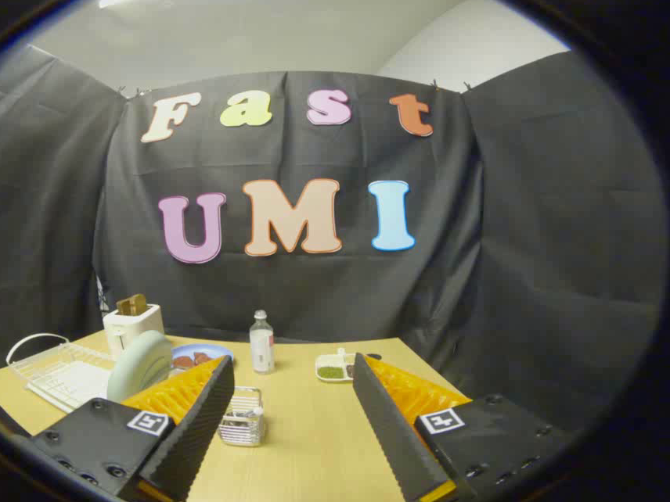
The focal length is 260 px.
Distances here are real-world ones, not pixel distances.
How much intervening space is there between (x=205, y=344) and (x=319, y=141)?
0.954m

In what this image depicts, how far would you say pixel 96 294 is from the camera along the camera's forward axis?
0.758 m

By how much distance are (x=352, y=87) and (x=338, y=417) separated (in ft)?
4.537

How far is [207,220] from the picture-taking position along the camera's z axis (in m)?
0.911

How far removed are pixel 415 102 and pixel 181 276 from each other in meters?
1.400

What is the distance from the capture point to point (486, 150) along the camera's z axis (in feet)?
2.995

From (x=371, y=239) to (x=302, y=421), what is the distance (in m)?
0.738

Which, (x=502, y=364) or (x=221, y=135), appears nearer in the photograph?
(x=502, y=364)

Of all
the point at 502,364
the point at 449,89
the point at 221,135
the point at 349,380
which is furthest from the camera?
the point at 449,89

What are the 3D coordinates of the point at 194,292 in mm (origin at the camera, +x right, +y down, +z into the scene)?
(-564, 190, 913)

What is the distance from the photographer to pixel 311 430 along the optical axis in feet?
1.168

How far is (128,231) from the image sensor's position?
834 millimetres

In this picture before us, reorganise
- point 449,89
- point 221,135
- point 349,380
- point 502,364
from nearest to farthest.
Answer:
point 349,380 → point 502,364 → point 221,135 → point 449,89

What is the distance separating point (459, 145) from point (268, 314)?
116.8 cm

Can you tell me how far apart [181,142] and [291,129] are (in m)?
0.485

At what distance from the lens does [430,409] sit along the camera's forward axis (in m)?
0.081

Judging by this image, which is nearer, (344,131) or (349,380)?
(349,380)

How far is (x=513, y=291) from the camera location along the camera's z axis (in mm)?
769

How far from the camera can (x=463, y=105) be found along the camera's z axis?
979 millimetres

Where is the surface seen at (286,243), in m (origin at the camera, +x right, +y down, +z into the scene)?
(-0.177, -0.032, 0.937)

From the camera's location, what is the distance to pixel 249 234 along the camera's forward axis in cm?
92.5

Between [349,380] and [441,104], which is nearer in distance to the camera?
[349,380]

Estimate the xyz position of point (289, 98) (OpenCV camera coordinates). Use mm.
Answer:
(-174, -787, 939)
